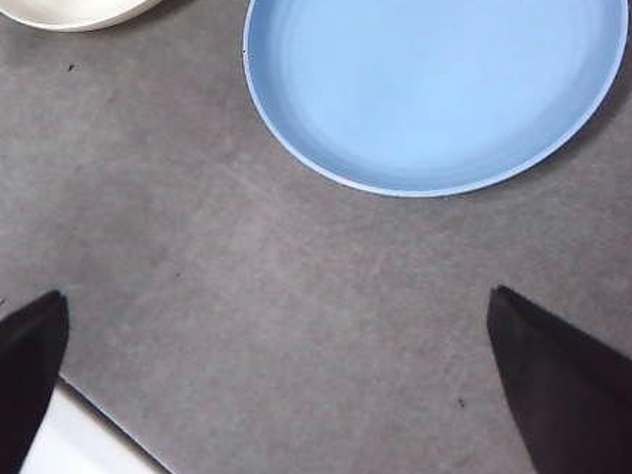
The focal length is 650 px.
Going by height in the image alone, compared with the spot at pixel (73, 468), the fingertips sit higher.
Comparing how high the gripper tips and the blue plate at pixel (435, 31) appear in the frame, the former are lower.
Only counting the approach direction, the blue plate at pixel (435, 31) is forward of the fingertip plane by 26.4 centimeters.
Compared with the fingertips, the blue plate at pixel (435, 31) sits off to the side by 8.8 centimeters to the right.
